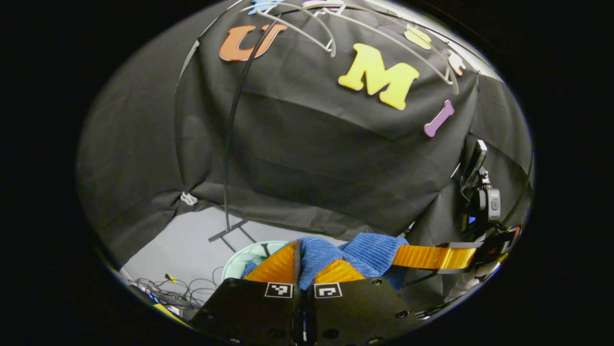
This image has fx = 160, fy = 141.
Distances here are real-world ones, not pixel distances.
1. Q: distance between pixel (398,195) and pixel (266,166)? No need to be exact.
30 inches.
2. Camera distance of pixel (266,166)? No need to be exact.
30 inches.
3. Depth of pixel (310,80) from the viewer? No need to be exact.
20 inches.
